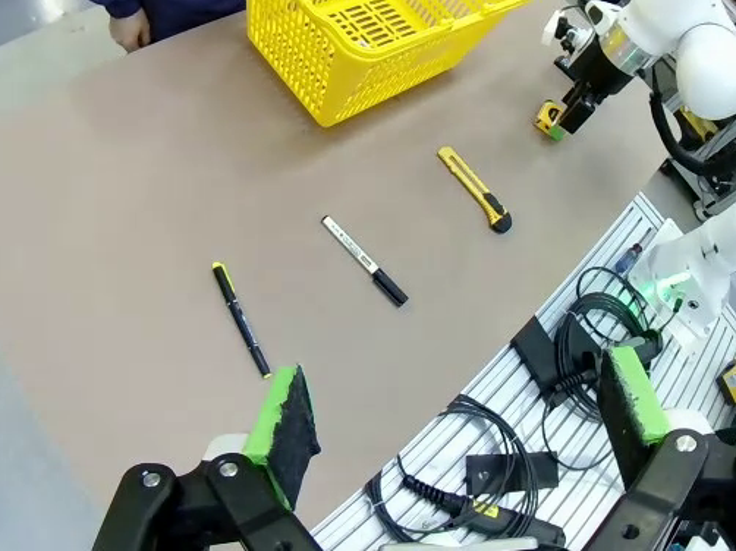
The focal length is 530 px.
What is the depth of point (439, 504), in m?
0.63
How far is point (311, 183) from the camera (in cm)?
64.1
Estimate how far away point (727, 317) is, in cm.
107.0
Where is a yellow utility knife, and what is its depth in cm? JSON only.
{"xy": [499, 217], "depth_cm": 71.3}
